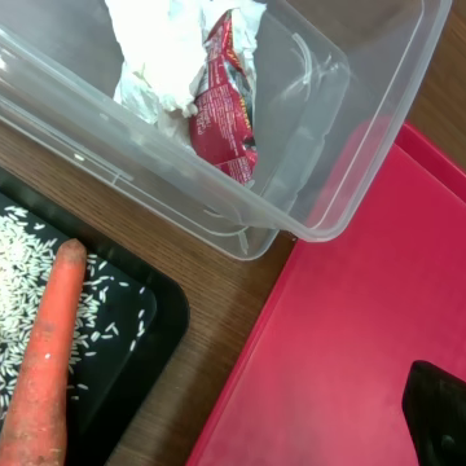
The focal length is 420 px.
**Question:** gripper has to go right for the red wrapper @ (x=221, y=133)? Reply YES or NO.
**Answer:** YES

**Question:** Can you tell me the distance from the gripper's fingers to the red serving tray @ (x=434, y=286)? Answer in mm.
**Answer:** Around 343 mm, I'd say.

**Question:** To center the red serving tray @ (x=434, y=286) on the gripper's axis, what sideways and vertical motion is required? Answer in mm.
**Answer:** You'd move 204 mm right and 132 mm down.

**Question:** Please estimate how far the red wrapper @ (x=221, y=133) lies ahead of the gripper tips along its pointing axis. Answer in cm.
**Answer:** The red wrapper @ (x=221, y=133): 18.0 cm.

